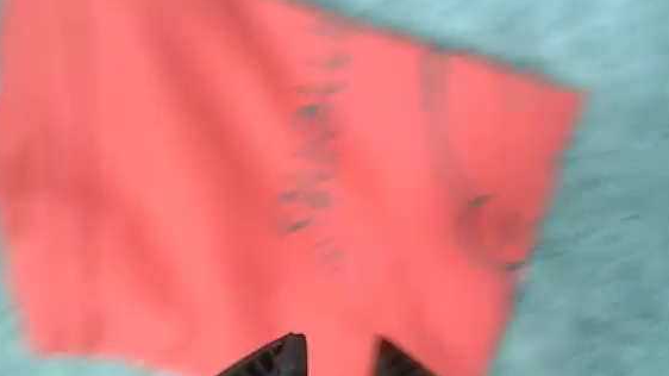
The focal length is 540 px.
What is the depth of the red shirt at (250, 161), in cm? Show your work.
True size ≈ 14.4 cm
Edges: (180, 374), (303, 4)
Apparent size = √((303 − 180)² + (374 − 4)²) = 390 px
Depth = focal length × true size / apparent size = 540 × 14.4 / 390 = 19.9 cm
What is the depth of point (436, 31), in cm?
17.0
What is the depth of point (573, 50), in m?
0.173
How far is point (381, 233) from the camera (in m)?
0.195
